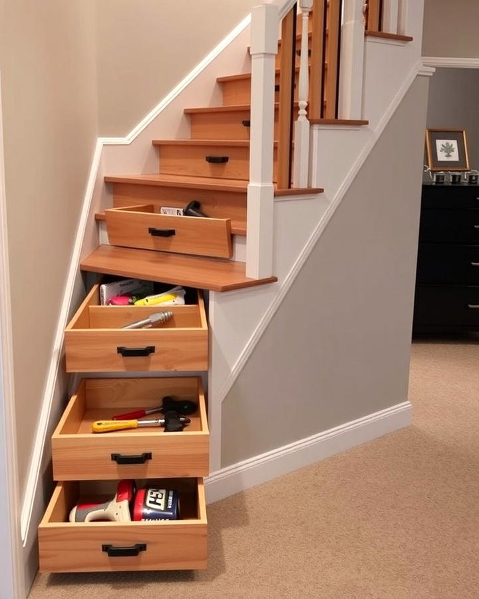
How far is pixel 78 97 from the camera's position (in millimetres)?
2660

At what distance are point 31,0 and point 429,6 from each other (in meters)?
2.79

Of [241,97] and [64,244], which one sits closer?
[64,244]

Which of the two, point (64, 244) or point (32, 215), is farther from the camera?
point (64, 244)

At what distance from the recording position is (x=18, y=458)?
1.89 m

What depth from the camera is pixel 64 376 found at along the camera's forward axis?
238 centimetres

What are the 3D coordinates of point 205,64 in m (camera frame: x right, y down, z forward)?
(-0.16, -1.13, 3.48)

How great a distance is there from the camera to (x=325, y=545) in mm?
2197

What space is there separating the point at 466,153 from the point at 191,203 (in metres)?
2.45

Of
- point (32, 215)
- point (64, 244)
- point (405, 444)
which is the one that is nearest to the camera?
point (32, 215)

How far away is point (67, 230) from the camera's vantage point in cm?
250

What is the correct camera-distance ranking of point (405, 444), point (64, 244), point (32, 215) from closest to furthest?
point (32, 215)
point (64, 244)
point (405, 444)

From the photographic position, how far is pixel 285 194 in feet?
8.04

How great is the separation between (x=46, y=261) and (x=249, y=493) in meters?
1.05

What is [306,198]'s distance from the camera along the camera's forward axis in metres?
2.54

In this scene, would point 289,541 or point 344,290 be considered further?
point 344,290

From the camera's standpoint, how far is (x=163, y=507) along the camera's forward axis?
2064 millimetres

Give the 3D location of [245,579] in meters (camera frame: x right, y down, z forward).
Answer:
(0.02, 0.78, 2.02)

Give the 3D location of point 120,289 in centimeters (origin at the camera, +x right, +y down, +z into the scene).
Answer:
(-43, -3, 263)

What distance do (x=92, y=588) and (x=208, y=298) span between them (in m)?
0.96

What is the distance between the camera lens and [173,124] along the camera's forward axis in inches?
134

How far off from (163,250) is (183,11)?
1.34 m

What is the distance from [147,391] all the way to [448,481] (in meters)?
1.14
